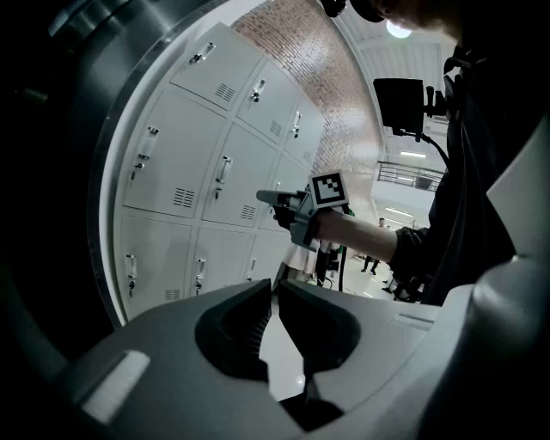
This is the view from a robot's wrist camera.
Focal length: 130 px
Query: Distance from point <216, 267> to the lockers at <171, 163> (mm)?
Result: approximately 488 mm
Query: Could you work out the distance between point <351, 121> and point <344, 143> (mm)?
Result: approximately 589 mm
Query: What depth would a depth sensor at the camera report for the lockers at <171, 163> (mm)?
Result: approximately 350 mm
Query: Q: distance between point <283, 239> and point <235, 123> (mm)?
Result: approximately 700 mm
Query: How far is point <216, 267> from where the picture was taken (mm)?
Result: approximately 580 mm
